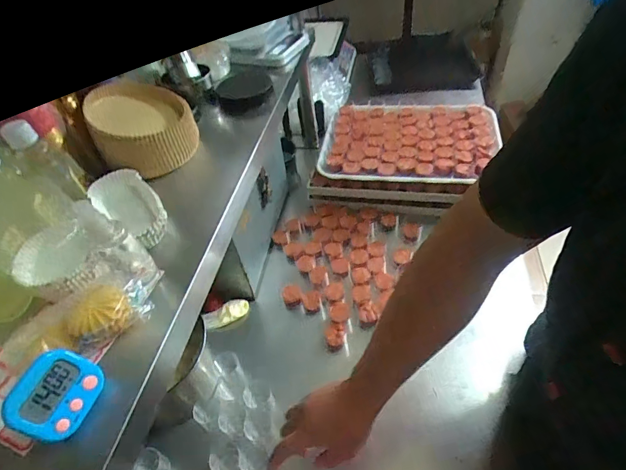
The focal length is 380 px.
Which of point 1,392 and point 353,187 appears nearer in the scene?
point 1,392

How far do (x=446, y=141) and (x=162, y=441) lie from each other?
84.5cm

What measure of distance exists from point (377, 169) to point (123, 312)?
2.044 ft

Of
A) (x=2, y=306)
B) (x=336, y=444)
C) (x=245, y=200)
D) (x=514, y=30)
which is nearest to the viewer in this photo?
(x=2, y=306)

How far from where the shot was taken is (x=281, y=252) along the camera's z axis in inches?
33.93

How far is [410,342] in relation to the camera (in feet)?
1.51

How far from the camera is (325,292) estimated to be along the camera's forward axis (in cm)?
76.1

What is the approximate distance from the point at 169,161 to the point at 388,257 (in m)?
0.46

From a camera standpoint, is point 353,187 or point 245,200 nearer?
point 245,200

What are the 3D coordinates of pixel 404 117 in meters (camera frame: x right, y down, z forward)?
(0.233, -0.299, 0.965)

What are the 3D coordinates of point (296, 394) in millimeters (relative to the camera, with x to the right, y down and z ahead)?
(-31, 306, 727)

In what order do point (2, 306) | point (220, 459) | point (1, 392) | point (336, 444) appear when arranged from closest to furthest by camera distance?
point (1, 392)
point (2, 306)
point (336, 444)
point (220, 459)

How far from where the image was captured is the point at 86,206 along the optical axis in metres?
0.38

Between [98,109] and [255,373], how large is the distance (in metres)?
0.54

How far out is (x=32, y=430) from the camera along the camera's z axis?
31.3 cm

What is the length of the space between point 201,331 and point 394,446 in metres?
0.36

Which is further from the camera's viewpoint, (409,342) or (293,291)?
(293,291)

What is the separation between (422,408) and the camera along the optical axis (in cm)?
63.9

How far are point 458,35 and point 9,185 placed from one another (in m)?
2.20

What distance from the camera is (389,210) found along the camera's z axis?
2.935 ft

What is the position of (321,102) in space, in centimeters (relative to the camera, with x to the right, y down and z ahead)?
(2.7, -40.9, 116.4)

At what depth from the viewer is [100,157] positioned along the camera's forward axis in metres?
0.59

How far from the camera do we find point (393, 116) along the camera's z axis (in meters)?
0.97
